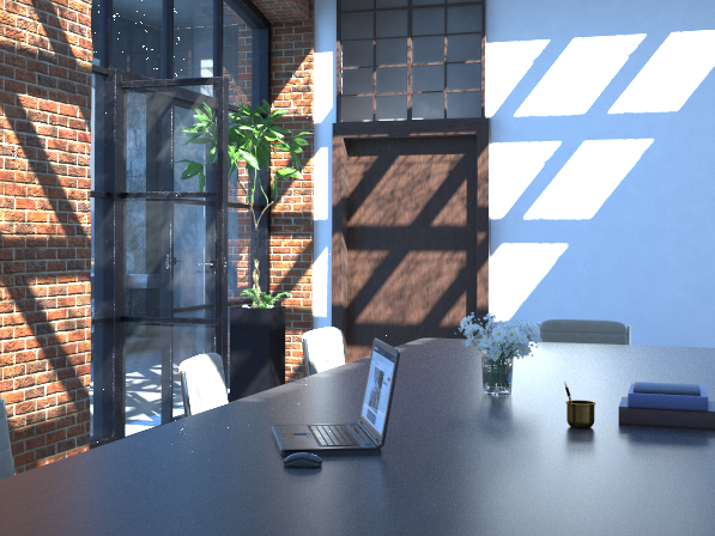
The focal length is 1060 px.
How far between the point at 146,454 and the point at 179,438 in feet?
0.76

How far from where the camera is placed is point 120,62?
7221 millimetres

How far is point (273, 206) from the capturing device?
9563 millimetres

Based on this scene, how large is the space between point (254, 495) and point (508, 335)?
1.71 metres

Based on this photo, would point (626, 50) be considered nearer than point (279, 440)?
No

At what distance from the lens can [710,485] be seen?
256 cm

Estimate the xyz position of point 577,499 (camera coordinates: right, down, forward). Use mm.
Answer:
(494, 519, 2404)

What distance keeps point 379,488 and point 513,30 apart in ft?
23.0

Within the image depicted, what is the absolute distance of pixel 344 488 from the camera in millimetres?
2488

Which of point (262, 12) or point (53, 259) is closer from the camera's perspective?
point (53, 259)

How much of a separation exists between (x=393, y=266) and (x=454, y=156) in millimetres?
1101

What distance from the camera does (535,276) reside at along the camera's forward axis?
891cm

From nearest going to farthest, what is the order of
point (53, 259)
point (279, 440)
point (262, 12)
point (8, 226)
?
1. point (279, 440)
2. point (8, 226)
3. point (53, 259)
4. point (262, 12)

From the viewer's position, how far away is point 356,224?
31.0 feet

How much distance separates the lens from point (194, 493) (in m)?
2.43

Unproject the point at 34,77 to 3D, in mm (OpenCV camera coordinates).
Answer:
(-1691, -999, 5496)

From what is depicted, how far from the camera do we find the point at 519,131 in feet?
29.3

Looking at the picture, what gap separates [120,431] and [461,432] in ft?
14.5

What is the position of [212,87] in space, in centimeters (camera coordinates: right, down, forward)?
(-95, -118, 692)

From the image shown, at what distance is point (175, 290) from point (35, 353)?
62.5 inches

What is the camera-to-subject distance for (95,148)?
6.94 metres

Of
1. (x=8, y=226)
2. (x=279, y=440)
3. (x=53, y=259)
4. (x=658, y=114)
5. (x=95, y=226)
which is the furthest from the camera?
(x=658, y=114)

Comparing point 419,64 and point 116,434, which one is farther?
point 419,64
